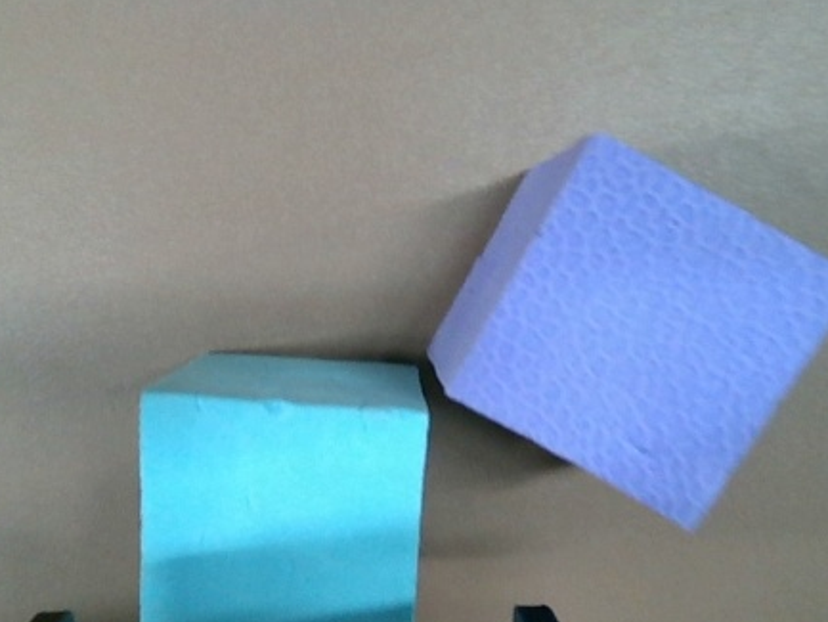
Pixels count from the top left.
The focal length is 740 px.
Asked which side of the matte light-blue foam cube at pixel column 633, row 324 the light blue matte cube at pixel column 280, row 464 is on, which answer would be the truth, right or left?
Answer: left
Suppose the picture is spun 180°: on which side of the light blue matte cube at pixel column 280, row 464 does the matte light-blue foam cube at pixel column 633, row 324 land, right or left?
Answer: left
